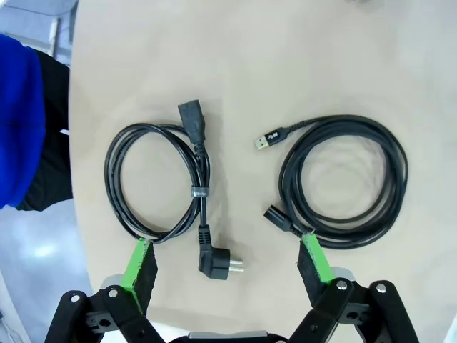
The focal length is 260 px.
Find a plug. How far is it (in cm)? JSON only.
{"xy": [191, 113], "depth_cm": 26.3}
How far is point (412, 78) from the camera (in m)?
0.224
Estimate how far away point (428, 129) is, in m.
0.227
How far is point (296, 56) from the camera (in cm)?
25.4
